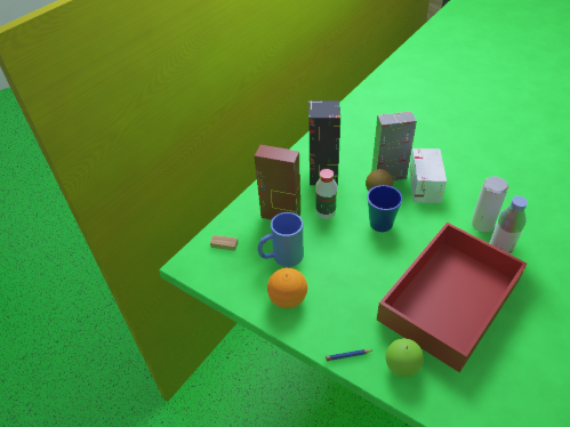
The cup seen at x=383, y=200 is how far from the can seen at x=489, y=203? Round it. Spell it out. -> twenty-three centimetres
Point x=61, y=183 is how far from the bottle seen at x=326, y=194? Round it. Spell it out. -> fifty-five centimetres
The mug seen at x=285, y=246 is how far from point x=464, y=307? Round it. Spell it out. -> thirty-nine centimetres
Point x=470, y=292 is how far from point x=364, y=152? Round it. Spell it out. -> forty-nine centimetres
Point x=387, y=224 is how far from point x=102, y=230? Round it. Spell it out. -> sixty-six centimetres
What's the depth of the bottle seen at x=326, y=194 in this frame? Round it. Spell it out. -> one hundred eighteen centimetres
